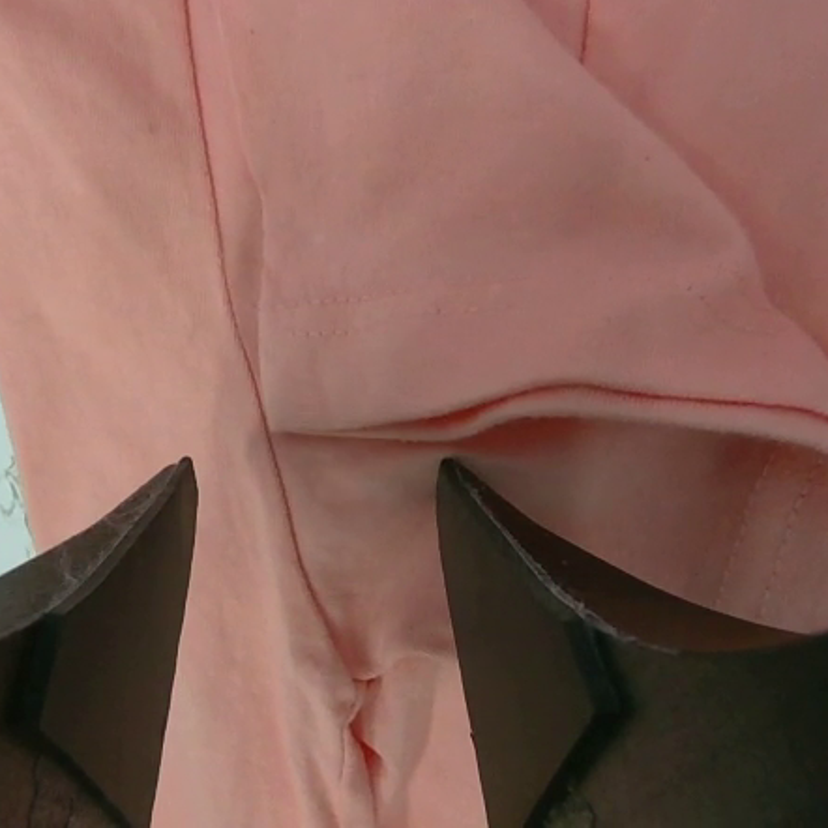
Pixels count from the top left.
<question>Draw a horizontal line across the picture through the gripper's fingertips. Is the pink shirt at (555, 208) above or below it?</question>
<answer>above</answer>
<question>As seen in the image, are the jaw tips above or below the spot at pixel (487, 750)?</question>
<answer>above</answer>
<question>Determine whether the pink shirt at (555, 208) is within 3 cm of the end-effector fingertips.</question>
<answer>no</answer>
